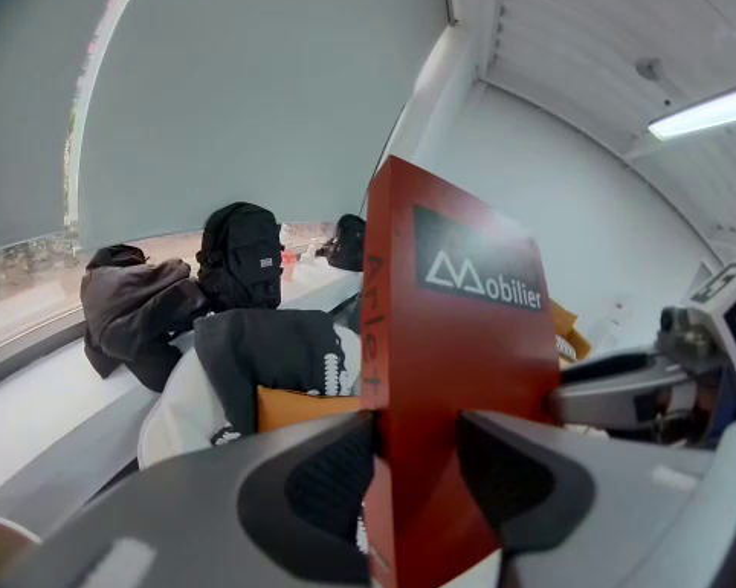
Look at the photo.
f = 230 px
proximity winner pixel (403, 235) vs pixel (237, 133) ... Pixel (403, 235).
proximity winner pixel (455, 96) vs pixel (432, 455) ... Pixel (432, 455).
proximity winner pixel (286, 335) vs pixel (493, 385) ... Pixel (493, 385).
pixel (533, 150) z distance from camera ... 194.9 cm.
range pixel (432, 455) to pixel (455, 96) ... 264.8 cm.
distance pixel (237, 133) to pixel (403, 235) ... 89.4 cm.
point-to-point distance pixel (286, 335)–pixel (533, 150) ... 302.3 cm.
